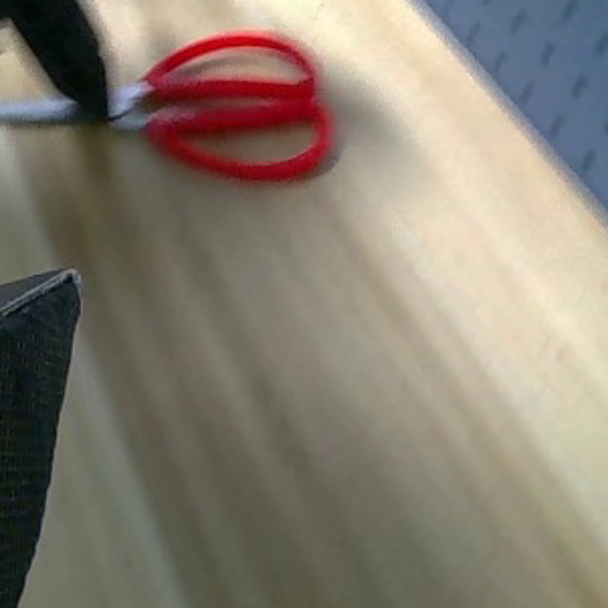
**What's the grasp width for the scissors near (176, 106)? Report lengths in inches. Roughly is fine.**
4in.

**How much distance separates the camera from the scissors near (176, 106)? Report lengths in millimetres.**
362mm.

